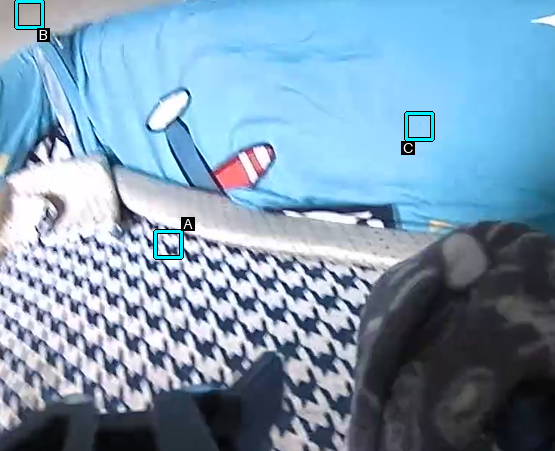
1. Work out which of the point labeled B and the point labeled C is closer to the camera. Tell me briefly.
It's the point labeled C.
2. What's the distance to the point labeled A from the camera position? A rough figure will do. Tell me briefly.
Roughly 0.45 m from the viewpoint.
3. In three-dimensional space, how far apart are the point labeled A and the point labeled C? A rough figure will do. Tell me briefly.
About 0.22 m.
